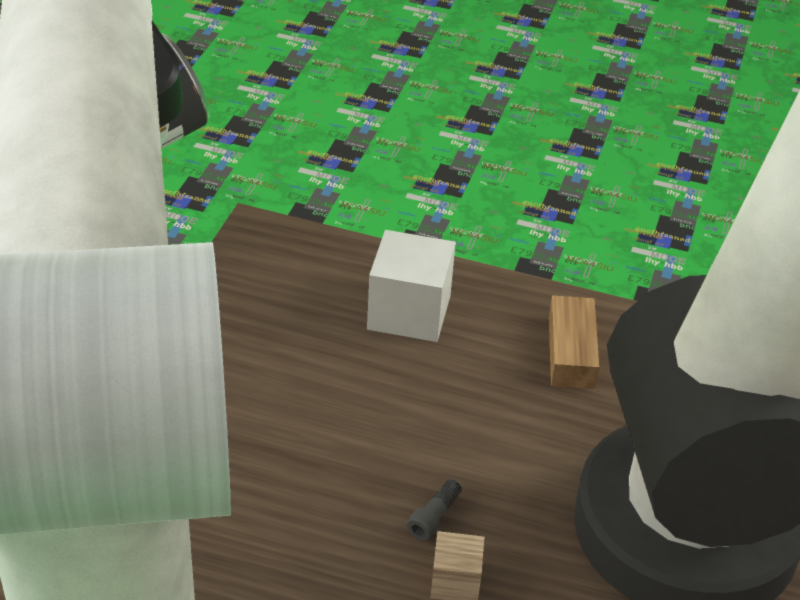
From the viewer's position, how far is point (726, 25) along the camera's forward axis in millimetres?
3096

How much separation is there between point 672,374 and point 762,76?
2264mm

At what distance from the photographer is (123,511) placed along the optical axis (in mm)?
466

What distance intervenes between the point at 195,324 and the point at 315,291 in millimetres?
633

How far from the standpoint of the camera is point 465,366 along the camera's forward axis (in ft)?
3.394

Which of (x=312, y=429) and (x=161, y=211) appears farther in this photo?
(x=312, y=429)

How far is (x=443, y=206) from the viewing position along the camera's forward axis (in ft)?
8.495

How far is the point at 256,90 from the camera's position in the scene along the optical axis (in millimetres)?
2831

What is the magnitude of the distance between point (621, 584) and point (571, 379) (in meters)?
0.178

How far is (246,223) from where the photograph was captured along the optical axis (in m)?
1.141

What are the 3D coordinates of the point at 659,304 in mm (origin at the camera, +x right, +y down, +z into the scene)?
(152, 3, 859)

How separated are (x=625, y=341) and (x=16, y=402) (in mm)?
495

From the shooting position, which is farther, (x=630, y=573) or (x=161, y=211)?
(x=630, y=573)

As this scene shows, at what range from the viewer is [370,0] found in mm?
3102

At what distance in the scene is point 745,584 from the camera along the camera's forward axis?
2.828 feet

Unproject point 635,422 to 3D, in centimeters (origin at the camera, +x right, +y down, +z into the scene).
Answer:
(13.5, 7.0, 84.1)

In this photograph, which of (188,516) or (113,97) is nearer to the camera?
(188,516)
